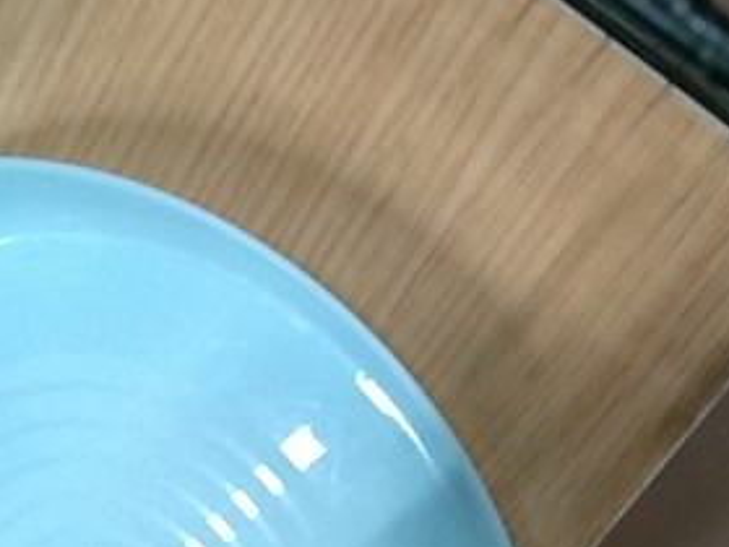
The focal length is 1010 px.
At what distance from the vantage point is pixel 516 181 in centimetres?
16.3

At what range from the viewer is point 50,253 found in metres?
0.187

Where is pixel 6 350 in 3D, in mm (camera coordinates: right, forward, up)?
(-64, 195, -14)

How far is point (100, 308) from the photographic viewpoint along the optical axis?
0.609 ft

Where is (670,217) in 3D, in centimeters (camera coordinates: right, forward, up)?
(4.8, 15.4, 0.9)

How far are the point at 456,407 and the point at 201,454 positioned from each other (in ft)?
0.153

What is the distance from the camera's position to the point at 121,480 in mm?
191

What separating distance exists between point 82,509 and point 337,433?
0.056 m

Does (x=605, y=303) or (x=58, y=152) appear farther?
(x=58, y=152)

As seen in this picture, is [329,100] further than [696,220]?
Yes

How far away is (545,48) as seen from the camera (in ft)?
0.521

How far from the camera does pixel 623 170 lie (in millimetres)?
156

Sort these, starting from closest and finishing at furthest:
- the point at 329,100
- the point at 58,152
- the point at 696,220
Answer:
1. the point at 696,220
2. the point at 329,100
3. the point at 58,152

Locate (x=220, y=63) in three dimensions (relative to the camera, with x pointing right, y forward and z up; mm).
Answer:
(-23, 180, 35)

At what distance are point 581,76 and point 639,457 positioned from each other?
6.2cm

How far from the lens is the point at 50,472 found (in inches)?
7.74

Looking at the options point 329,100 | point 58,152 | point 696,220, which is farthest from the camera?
point 58,152

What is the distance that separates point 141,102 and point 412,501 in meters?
0.083

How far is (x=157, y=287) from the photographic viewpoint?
0.180 meters

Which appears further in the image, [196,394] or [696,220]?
[196,394]

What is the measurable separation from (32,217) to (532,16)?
0.090 meters

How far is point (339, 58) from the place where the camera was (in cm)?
17.2
